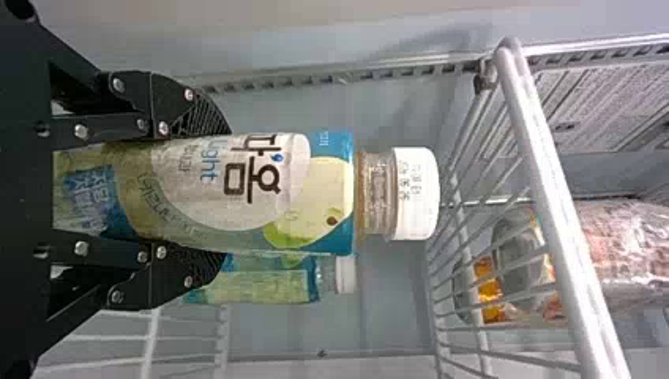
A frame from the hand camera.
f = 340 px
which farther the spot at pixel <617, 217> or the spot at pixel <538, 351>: The spot at pixel <538, 351>
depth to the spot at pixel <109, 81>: 0.110 metres
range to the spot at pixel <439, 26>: 0.206 metres
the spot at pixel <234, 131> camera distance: 0.296 metres
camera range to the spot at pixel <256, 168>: 0.129 metres
